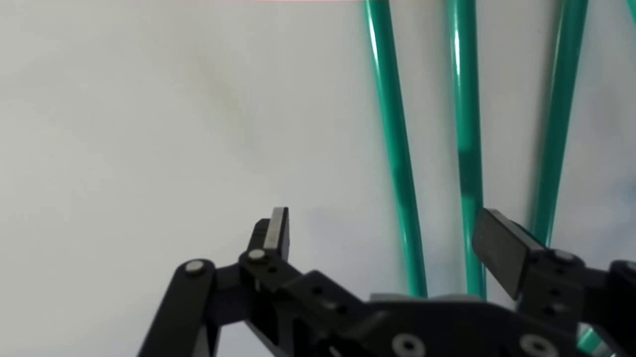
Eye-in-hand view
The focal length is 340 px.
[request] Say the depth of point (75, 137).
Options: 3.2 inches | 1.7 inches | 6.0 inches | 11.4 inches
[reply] 6.0 inches
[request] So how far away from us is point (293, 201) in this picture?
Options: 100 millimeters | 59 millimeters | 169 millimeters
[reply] 169 millimeters
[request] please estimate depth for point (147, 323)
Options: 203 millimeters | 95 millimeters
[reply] 203 millimeters
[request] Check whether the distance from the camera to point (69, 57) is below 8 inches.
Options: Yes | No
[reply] Yes
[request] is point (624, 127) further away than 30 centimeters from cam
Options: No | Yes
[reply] No
